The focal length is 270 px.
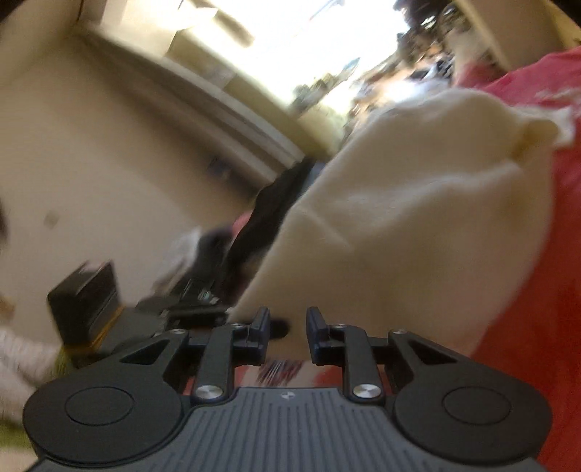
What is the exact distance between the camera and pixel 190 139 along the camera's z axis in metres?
1.820

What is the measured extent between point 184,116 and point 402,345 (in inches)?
76.15

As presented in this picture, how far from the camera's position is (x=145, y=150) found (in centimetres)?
161.9

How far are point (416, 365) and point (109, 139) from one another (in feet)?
6.787

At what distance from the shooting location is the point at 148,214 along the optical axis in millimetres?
1592

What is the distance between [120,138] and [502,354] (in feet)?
6.944

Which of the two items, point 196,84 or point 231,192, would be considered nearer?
point 196,84

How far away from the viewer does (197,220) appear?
5.874ft

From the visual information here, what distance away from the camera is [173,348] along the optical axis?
75 millimetres

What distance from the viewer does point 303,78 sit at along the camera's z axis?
2.190m

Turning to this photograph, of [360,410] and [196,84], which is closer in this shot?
[360,410]

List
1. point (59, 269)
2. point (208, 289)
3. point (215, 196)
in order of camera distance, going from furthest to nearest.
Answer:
point (215, 196) → point (59, 269) → point (208, 289)

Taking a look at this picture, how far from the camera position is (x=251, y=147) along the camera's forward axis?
1767mm

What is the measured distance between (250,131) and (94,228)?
48.11 inches

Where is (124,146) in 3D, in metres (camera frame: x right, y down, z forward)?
(-1.161, -0.736, 1.522)

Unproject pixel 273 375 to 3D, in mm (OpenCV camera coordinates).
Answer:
(-30, 194, 399)

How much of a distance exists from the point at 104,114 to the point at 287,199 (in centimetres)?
181.3

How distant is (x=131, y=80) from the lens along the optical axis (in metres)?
1.402

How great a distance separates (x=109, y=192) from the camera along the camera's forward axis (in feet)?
4.733

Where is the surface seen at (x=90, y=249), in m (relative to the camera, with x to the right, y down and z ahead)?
(-1.227, -0.022, 1.321)

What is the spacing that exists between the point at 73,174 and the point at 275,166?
141.3 cm

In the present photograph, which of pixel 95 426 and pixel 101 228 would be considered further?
pixel 101 228

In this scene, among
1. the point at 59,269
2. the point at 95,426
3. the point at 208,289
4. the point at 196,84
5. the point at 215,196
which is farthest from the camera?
the point at 215,196
